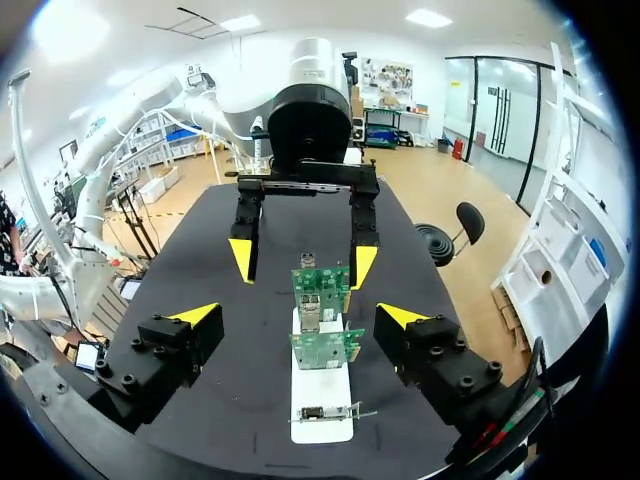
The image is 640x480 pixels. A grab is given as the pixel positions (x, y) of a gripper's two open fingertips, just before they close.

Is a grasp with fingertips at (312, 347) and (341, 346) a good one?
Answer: No

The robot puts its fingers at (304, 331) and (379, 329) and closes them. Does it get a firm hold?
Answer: No

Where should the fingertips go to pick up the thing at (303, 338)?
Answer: [[281, 345], [371, 342]]

